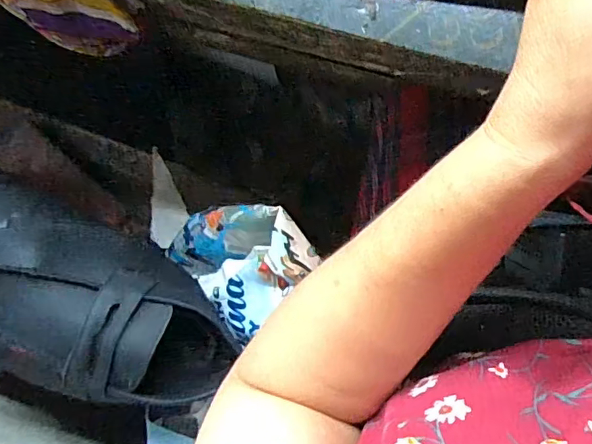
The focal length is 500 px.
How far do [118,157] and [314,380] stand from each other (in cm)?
48.4

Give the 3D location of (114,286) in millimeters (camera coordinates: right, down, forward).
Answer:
(-161, 58, 499)

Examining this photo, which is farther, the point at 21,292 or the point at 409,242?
the point at 21,292

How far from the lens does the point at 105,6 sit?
15.48 inches

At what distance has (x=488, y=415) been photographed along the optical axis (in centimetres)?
22.0

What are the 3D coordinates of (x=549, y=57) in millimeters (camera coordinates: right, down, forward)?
(84, -54, 151)

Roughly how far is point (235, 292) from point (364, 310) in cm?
31.4

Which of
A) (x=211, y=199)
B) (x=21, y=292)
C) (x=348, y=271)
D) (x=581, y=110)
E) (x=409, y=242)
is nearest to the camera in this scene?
(x=581, y=110)

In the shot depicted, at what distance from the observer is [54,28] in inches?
17.08

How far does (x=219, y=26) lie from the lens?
0.419 m

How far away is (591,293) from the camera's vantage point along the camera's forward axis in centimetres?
30.8

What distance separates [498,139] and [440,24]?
143 millimetres

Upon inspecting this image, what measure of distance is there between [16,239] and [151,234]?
0.144 m

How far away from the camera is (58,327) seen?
19.22 inches

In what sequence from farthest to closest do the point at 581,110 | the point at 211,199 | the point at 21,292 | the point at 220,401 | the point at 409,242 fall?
the point at 211,199
the point at 21,292
the point at 220,401
the point at 409,242
the point at 581,110

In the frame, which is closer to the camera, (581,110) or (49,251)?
(581,110)

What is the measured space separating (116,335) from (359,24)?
1.155 ft

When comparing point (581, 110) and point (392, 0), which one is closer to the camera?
point (581, 110)

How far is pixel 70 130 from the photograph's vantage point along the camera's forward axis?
666mm

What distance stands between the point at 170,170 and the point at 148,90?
0.100 m

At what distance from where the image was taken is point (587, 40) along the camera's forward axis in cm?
14.1

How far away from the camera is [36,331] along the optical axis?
494 mm

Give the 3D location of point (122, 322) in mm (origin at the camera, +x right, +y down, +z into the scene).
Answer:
(-151, 90, 491)
